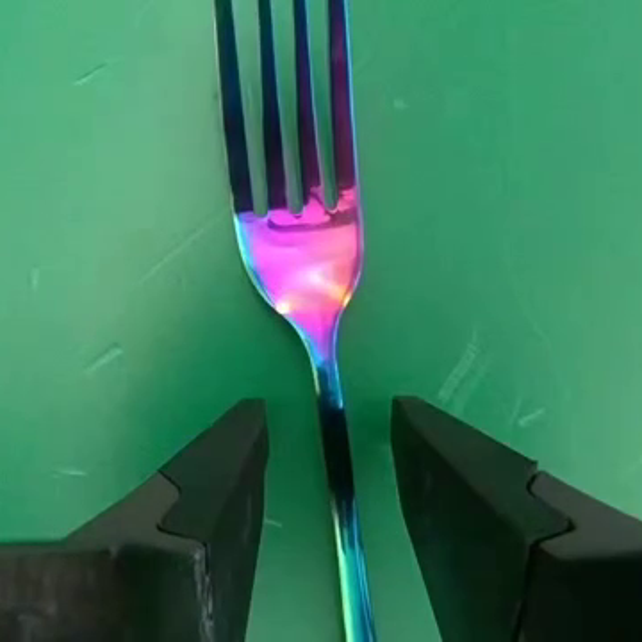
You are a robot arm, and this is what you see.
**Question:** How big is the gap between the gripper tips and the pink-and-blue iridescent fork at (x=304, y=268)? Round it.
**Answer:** 3 centimetres.

